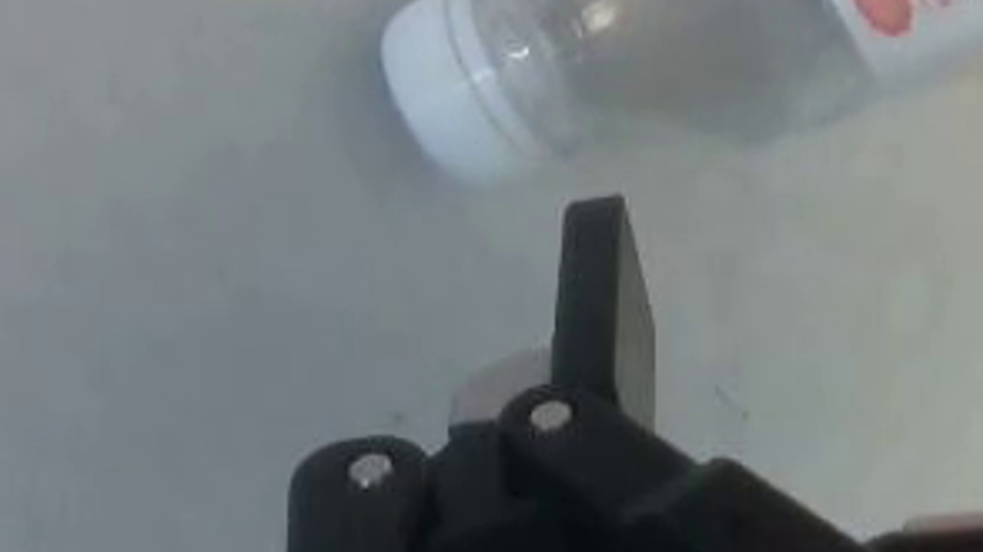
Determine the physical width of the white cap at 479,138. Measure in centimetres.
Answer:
1.6 cm.
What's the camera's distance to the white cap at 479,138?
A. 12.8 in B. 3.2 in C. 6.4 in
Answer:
A
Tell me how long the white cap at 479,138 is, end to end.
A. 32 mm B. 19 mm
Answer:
A
